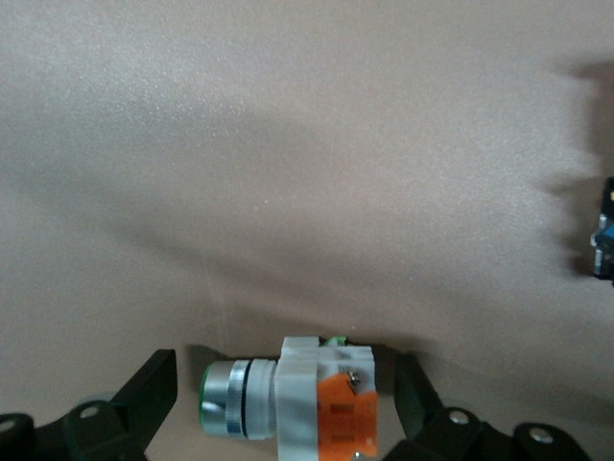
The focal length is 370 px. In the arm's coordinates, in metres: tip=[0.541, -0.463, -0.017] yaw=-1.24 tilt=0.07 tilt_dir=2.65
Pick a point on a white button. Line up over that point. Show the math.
White button: pixel (288, 402)
Going straight down, the gripper lands at: (286, 375)
Offset right in the image ≈ 0.005 m
Offset up in the image ≈ 0.012 m, after correcting for the viewing angle (in raw pixels, the point is below the landing spot)
Image right, in the arm's axes = (cos(yaw), sin(yaw)) = (cos(-1.24), sin(-1.24)) = (0.325, -0.946)
Image up, in the arm's axes = (-sin(yaw), cos(yaw)) = (0.946, 0.325)
Move = offset right · image right + offset up · image up = 0.005 · (0.325, -0.946) + 0.012 · (0.946, 0.325) = (0.013, -0.001) m
Target = tip + move = (0.541, -0.463) + (0.013, -0.001) = (0.554, -0.464) m
Distance to move = √(0.013² + (-0.001)²) = 0.013 m
Lined up before moving (within 0.02 m)? 0.013 < 0.02, so yes
